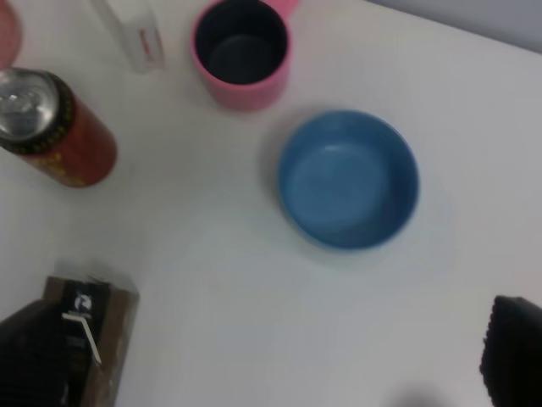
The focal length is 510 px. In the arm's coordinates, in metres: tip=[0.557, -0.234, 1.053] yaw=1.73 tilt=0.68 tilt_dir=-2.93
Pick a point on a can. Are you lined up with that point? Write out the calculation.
Can: at (49, 129)
Spot straight below the gripper: (293, 353)
Error right in the picture ≈ -0.168 m
Error up in the picture ≈ 0.154 m
Picture right, in the arm's axes = (cos(yaw), sin(yaw)) = (cos(1.73), sin(1.73)) = (-0.159, 0.987)
Picture up, in the arm's axes = (-sin(yaw), cos(yaw)) = (-0.987, -0.159)
Move = error right × picture right + error up × picture up = -0.168 × (-0.159, 0.987) + 0.154 × (-0.987, -0.159) = (-0.125, -0.190) m
New position = tip + move = (0.557, -0.234) + (-0.125, -0.190) = (0.432, -0.424) m
Distance to move = √((-0.125)² + (-0.190)²) = 0.227 m
Lined up (within 0.02 m)? 0.227 ≥ 0.02, so no
